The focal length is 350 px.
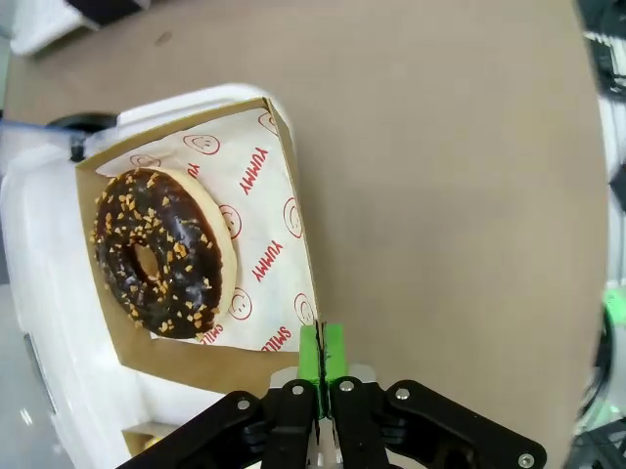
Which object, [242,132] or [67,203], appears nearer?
[242,132]

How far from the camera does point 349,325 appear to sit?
25.3cm

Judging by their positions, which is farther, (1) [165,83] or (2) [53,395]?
(2) [53,395]

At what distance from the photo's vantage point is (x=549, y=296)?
0.23m

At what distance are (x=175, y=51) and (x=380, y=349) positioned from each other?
0.28 meters

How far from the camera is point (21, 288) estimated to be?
0.28 m

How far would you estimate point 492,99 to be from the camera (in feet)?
0.72

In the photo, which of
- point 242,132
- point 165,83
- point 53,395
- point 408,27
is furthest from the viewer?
point 53,395

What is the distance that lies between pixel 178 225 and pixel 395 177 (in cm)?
14.5

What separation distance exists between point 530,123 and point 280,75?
188 millimetres

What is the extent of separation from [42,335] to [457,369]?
40.0cm

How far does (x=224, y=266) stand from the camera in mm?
181

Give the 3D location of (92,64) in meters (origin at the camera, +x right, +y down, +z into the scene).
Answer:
(-0.201, -0.159, 0.251)

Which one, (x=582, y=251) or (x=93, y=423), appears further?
(x=93, y=423)

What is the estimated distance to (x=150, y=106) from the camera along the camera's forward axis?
0.22 m

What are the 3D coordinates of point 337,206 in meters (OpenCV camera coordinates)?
(0.017, -0.022, 0.243)

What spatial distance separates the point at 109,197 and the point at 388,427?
0.19 metres

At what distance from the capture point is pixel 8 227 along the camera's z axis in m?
0.27

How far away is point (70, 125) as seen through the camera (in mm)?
189

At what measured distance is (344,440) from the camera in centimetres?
8.0

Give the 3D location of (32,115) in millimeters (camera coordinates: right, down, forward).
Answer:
(-289, -127, 267)

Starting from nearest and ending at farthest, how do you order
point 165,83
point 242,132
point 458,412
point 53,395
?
point 458,412
point 242,132
point 165,83
point 53,395

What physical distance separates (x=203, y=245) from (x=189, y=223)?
14 millimetres
